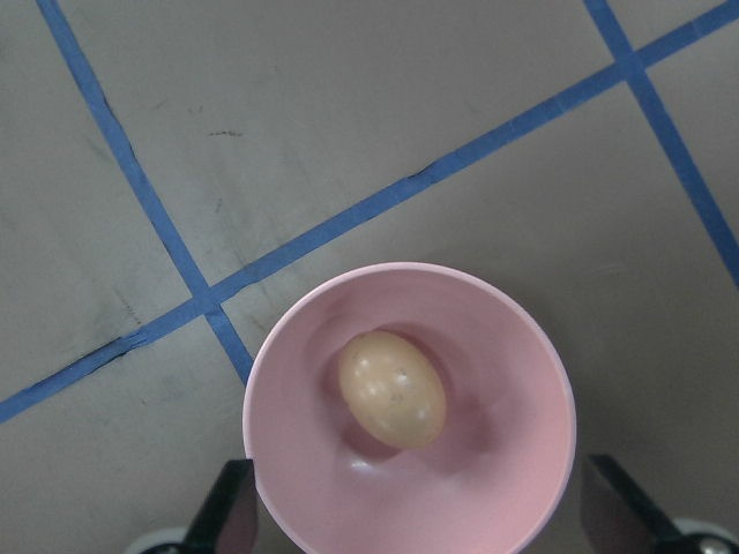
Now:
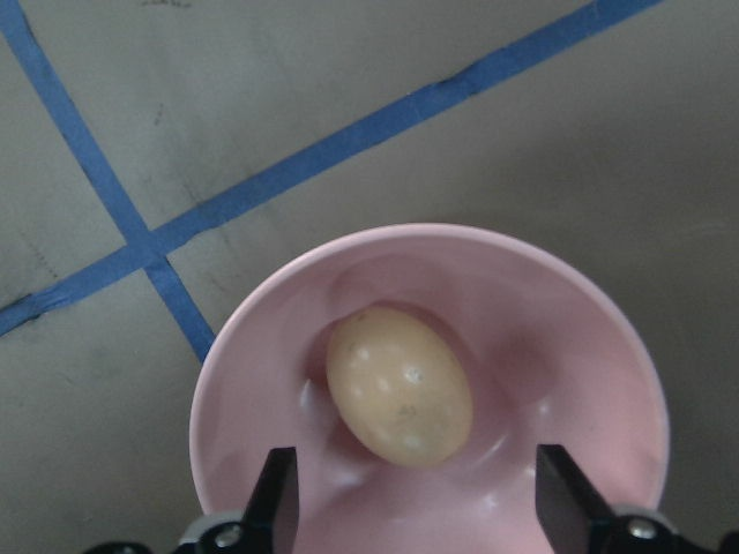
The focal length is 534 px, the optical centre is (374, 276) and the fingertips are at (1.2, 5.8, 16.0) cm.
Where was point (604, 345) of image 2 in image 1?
[528, 347]
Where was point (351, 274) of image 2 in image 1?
[352, 305]
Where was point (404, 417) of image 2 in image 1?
[396, 408]
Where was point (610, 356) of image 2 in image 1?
[533, 355]
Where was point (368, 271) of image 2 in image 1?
[364, 303]
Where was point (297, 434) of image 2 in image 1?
[319, 434]
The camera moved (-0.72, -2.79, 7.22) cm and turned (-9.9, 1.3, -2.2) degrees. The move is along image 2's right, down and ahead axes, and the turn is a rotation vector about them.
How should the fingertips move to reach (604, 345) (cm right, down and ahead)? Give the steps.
Same point in image 1: (528, 347)
Lens distortion: small
Corrected for the turn = (528, 347) rotated by (9.9, -1.3, 2.2) degrees = (513, 260)
Shift in x = 513 - 604 = -91 px
Pixels from centre = 513 - 374 = 139 px
Depth = (focal length * move right - pixels from centre * move ahead) / shift = (534 * (-0.72) - 139 * 7.22) / (-91) = (-384.48 - 1003.58) / (-91) = -1388.06 / (-91) = 15.3 cm
Right of the camera = (x - centre x) * depth / focal length = (604 - 374) * 15.3 / 534 = 6.6 cm
Down from the camera = (y - centre y) * depth / focal length = (345 - 276) * 15.3 / 534 = 2.0 cm
From the fingertips = (right, down, depth) - fingertips = (6.6, 2.0, 15.3) - (1.2, 5.8, 16.0) = (5.4, -3.8, -0.7) cm
If I closed now, would that point be between the fingertips? no
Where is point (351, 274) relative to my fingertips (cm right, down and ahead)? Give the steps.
Same point in image 1: (352, 305)
Lens distortion: small
Corrected for the turn = (352, 305) rotated by (9.9, -1.3, 2.2) degrees = (340, 211)
Shift in y = 211 - 274 = -63 px
Pixels from centre = 211 - 276 = -65 px
Depth = (focal length * move down - pixels from centre * move ahead) / shift = (534 * (-2.79) - (-65) * 7.22) / (-63) = (-1489.86 - (-469.3)) / (-63) = -1020.56 / (-63) = 16.2 cm
Right of the camera = (x - centre x) * depth / focal length = (351 - 374) * 16.2 / 534 = -0.7 cm
Down from the camera = (y - centre y) * depth / focal length = (274 - 276) * 16.2 / 534 = -0.1 cm
From the fingertips = (right, down, depth) - fingertips = (-0.7, -0.1, 16.2) - (1.2, 5.8, 16.0) = (-1.9, -5.9, 0.2) cm
If I closed now, would that point be between the fingertips? no
